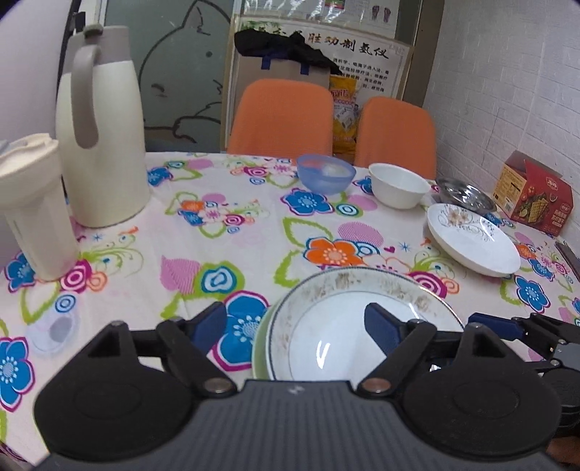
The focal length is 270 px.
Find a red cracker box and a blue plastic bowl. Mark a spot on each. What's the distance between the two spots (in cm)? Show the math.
Red cracker box: pixel (522, 201), depth ~ 49.3 cm
Blue plastic bowl: pixel (323, 179), depth ~ 40.5 cm
Gap in the image plane ~ 51.5 cm
Depth gap = 49.3 - 40.5 = 8.8 cm
Total distance = sqrt(gap in the image plane**2 + depth gap**2) = sqrt(51.5**2 + 8.8**2) = 52.2 cm
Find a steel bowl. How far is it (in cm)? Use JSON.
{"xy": [468, 196], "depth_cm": 49.7}
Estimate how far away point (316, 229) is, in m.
0.362
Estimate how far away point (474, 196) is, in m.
0.492
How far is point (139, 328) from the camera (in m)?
0.197
